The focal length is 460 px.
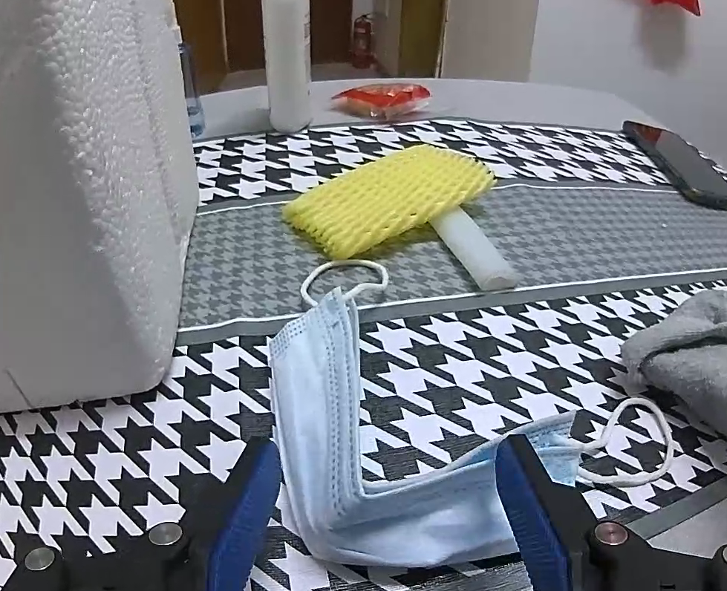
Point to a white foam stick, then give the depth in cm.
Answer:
(473, 247), 22.9 cm

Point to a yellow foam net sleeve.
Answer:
[391, 195]

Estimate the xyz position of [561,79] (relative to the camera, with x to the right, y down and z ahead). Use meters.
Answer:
(0.614, -0.697, 1.241)

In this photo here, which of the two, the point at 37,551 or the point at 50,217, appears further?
the point at 50,217

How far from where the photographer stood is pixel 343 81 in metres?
0.490

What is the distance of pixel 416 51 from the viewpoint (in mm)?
2521

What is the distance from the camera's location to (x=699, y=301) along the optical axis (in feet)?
0.597

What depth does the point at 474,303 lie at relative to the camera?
213 mm

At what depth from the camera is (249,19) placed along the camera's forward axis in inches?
123.32

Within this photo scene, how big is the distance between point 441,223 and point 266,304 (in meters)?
0.104

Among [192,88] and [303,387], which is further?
[192,88]

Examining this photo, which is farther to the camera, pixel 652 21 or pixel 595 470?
pixel 652 21

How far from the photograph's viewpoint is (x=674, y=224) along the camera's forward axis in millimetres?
280

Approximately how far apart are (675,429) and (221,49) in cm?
378.0

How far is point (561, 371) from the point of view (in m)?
0.181

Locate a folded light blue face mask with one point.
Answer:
(354, 455)

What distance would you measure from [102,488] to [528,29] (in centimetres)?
148.3

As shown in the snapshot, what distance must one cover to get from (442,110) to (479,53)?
1.391 m

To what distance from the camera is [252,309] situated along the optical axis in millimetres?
209

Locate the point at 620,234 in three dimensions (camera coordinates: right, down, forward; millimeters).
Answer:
(166, -42, 263)
